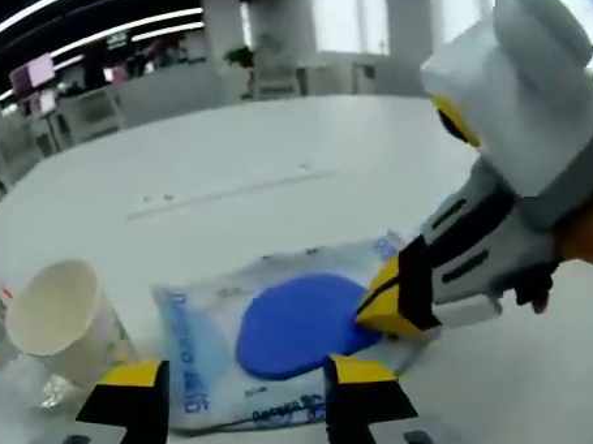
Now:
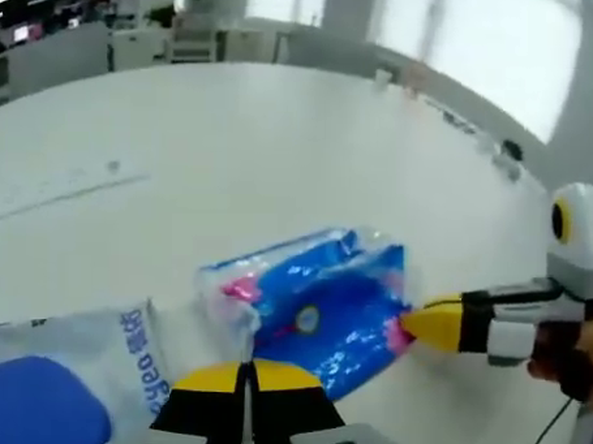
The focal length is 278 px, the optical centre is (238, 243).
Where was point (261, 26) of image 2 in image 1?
[333, 59]
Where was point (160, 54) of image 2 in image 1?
[247, 93]
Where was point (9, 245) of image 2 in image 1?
[232, 215]
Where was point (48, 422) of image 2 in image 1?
[340, 319]
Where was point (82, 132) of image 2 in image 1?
[250, 145]
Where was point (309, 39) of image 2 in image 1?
[383, 68]
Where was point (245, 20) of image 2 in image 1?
[318, 54]
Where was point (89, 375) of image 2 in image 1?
[364, 282]
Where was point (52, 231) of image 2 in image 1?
[275, 205]
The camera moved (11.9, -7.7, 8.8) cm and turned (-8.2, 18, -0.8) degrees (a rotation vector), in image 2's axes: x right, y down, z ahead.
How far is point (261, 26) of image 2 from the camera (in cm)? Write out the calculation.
In image 1: (333, 59)
Lens distortion: too large to triangulate
Depth ≈ 266.3 cm
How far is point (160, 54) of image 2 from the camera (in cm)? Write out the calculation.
In image 1: (247, 93)
Lens distortion: too large to triangulate
Depth ≈ 227.5 cm
